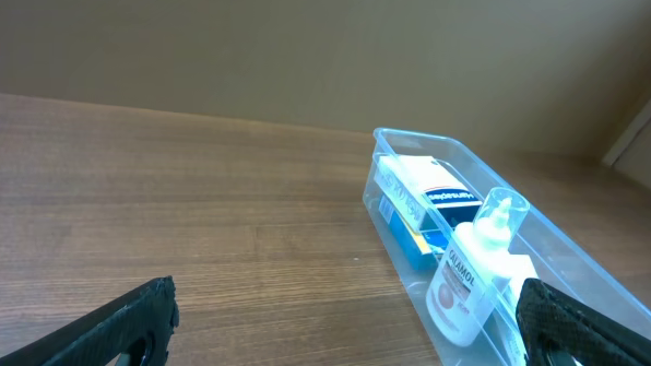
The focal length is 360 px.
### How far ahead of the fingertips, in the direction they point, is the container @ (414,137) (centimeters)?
~35.5 centimeters.

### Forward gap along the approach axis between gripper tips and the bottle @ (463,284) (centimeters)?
~13.8 centimeters.

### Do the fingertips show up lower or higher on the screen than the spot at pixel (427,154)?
Lower.

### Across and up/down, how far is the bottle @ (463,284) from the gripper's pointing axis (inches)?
Right: 3.5 inches, down: 5.1 inches.

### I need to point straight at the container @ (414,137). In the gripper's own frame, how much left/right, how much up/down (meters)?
Right: 0.083 meters, down: 0.089 meters.

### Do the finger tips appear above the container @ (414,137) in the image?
No.

